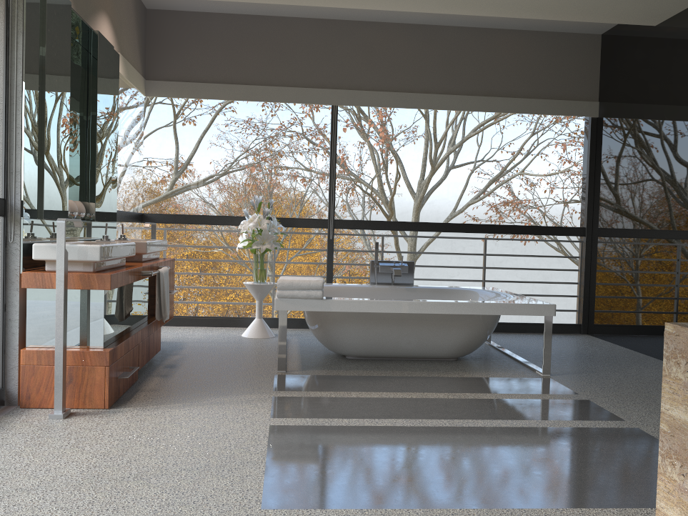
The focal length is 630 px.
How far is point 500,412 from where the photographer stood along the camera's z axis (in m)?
3.49

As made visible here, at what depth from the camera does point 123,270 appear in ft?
11.7

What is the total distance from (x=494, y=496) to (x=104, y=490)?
1.43 metres

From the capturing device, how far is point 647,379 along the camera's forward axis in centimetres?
444

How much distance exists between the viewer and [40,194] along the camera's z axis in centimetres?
349

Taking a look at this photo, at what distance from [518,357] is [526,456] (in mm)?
2249

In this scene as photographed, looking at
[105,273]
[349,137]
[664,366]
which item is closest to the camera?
[664,366]

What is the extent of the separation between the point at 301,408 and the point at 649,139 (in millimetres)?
3909

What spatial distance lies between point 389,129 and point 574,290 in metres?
3.21

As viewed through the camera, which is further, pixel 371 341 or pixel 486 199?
pixel 486 199

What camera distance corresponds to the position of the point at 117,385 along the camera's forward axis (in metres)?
3.47

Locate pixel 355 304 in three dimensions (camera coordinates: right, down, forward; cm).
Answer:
(8, 31, 431)

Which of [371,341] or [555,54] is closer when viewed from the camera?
[371,341]

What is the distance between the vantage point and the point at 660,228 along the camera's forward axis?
523 centimetres

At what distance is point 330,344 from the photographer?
476cm

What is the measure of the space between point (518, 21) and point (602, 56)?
0.98m

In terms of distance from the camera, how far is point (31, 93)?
10.9ft

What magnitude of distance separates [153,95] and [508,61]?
136 inches

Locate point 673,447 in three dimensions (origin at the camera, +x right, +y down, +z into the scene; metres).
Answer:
(1.07, 0.61, 2.07)

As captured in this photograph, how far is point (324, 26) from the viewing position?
6.07m

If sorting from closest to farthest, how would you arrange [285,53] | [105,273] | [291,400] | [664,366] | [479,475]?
[664,366] < [479,475] < [105,273] < [291,400] < [285,53]

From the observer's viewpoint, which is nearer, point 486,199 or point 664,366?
point 664,366

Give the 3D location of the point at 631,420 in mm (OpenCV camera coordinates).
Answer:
(1546, 873, 3424)
